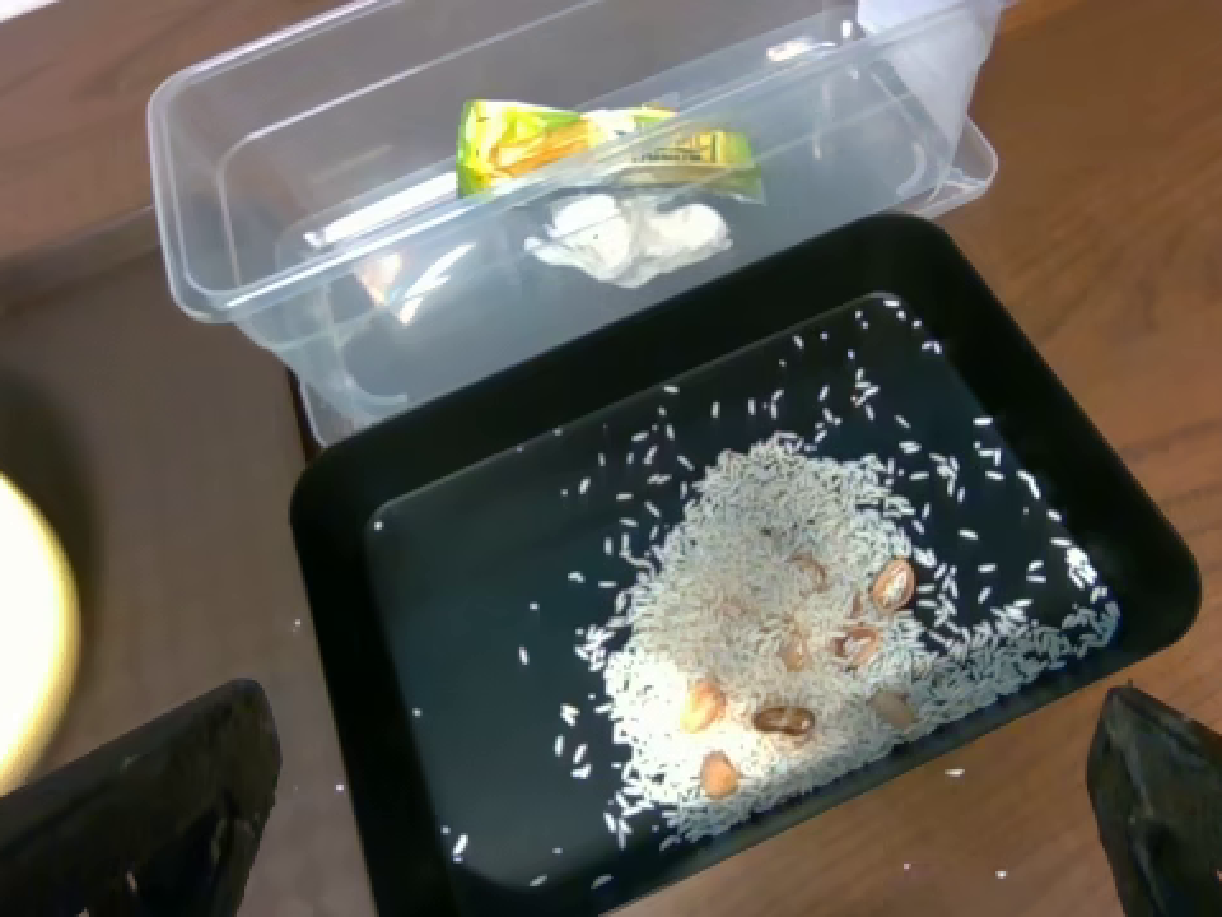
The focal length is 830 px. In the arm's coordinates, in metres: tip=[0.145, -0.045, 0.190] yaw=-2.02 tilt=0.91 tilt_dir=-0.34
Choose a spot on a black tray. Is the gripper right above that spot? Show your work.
Black tray: at (428, 582)
Going straight down, the gripper lands at: (754, 834)
Gap right in the image ≈ -0.123 m
Gap up in the image ≈ 0.089 m
Image right, in the arm's axes = (cos(yaw), sin(yaw)) = (cos(-2.02), sin(-2.02)) = (-0.434, -0.901)
Image up, in the arm's axes = (-sin(yaw), cos(yaw)) = (0.901, -0.434)
Move = gap right · image right + gap up · image up = -0.123 · (-0.434, -0.901) + 0.089 · (0.901, -0.434) = (0.134, 0.072) m
Target = tip + move = (0.145, -0.045) + (0.134, 0.072) = (0.279, 0.027) m
Length of the move = √(0.134² + 0.072²) = 0.152 m
Lined up (within 0.02 m)? 0.152 ≥ 0.02, so no
